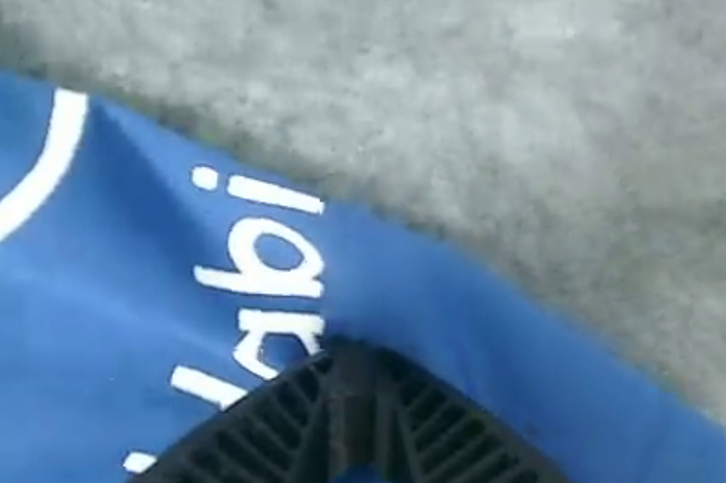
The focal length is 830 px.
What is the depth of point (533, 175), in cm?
12.6
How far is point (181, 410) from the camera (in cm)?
12.1
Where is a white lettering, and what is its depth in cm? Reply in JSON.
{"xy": [254, 289], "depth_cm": 11.9}
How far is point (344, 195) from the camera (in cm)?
12.3
